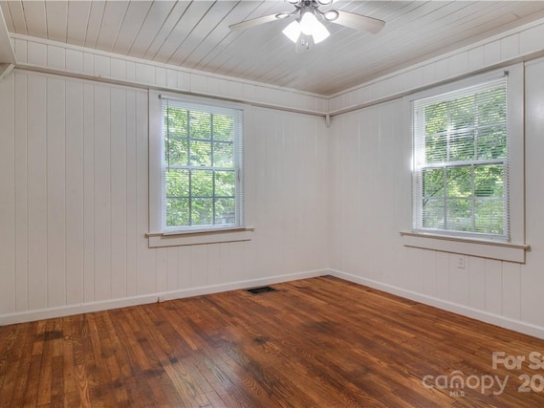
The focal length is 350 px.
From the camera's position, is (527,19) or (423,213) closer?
(527,19)

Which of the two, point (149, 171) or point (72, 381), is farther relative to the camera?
point (149, 171)

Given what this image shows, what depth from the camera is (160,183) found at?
12.6 feet

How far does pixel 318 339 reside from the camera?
282 centimetres

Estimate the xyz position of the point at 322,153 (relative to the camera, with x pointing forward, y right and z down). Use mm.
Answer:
(5065, 744, -740)

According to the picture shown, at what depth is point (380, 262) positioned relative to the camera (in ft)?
14.1

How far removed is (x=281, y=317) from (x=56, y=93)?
3.04m

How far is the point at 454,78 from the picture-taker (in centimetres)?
336

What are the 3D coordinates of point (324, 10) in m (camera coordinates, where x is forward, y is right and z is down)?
(2.71, 0.41, -1.52)

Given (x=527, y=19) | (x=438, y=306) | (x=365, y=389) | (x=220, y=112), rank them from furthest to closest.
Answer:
(x=220, y=112)
(x=438, y=306)
(x=527, y=19)
(x=365, y=389)

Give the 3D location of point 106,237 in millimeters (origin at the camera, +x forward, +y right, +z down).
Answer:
(3621, -1685, 342)

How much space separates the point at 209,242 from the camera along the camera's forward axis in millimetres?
4191

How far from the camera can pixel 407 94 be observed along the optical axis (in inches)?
152

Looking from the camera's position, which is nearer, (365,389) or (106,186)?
(365,389)

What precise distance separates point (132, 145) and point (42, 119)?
0.80 metres

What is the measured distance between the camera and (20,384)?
7.22 feet

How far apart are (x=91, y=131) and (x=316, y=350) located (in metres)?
2.97

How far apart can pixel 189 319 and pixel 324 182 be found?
2.73 meters

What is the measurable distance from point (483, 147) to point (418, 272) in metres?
1.48

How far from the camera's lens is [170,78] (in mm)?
3924

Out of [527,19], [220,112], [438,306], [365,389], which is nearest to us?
[365,389]

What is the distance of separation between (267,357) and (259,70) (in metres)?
3.09

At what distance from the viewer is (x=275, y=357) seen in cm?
251
